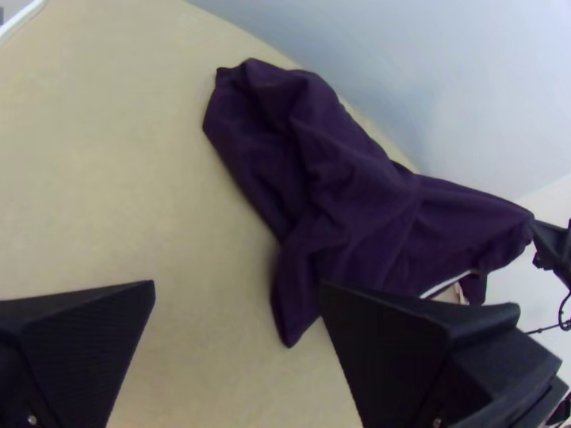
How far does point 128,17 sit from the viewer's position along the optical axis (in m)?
0.260

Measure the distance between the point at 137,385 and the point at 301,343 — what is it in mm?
176

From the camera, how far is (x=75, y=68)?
7.73 inches

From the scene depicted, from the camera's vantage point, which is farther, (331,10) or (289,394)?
(331,10)

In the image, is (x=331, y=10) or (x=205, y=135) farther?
(x=331, y=10)

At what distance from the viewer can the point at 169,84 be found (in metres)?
0.269

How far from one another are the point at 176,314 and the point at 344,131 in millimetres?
242

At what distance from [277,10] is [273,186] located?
0.436 metres

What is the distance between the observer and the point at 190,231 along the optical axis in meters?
0.235

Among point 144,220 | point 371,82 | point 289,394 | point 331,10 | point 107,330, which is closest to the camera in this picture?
point 107,330

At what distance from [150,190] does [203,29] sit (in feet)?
0.960

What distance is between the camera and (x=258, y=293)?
262 millimetres

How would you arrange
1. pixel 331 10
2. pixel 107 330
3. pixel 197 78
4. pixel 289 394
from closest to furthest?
pixel 107 330, pixel 289 394, pixel 197 78, pixel 331 10

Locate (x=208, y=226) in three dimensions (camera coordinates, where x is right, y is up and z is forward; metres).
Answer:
(-0.072, -0.011, 0.248)

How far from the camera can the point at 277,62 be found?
0.424 meters

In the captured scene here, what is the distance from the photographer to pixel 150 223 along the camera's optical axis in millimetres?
212

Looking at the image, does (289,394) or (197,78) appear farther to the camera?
(197,78)

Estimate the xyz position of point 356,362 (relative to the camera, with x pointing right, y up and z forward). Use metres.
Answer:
(0.025, -0.048, 0.078)

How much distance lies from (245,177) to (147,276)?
142mm

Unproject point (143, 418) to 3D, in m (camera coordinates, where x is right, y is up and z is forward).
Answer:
(-0.106, -0.167, 0.153)

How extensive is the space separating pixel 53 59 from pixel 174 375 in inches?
13.60

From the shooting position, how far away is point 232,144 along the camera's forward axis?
0.912ft

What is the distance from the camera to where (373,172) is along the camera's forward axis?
0.255 meters
